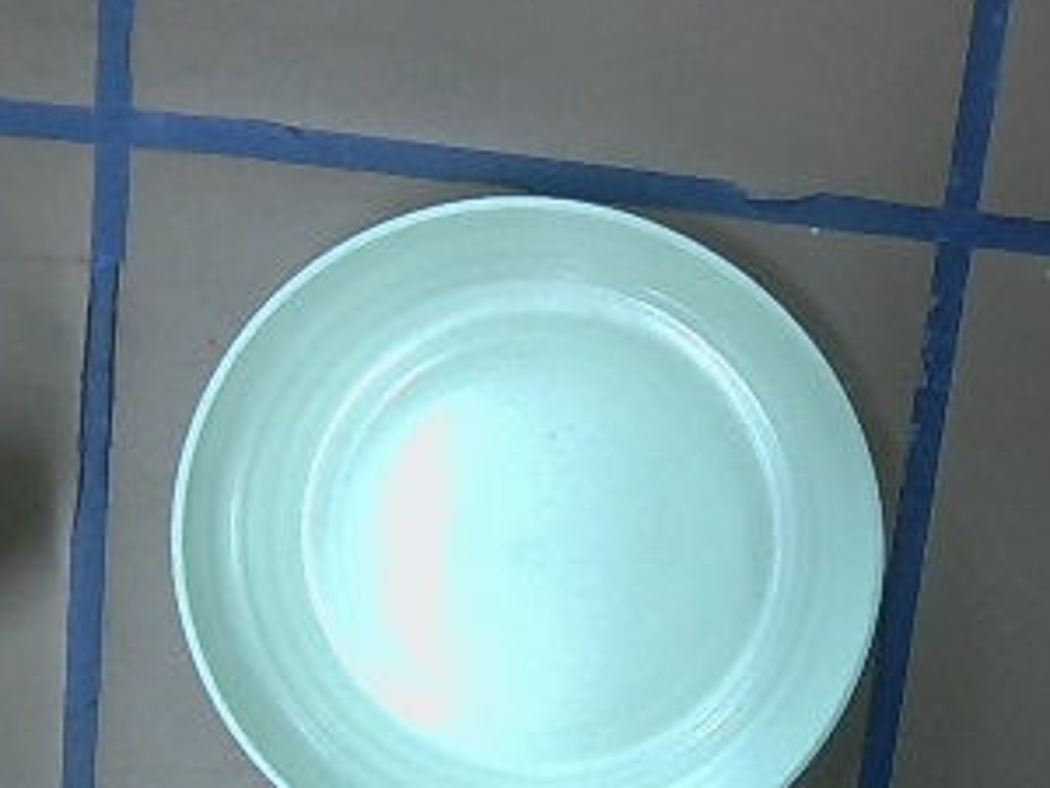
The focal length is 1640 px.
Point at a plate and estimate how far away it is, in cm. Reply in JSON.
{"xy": [530, 513], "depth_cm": 46.9}
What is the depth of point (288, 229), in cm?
45.8
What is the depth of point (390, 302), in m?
0.448
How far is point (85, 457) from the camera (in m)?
0.470
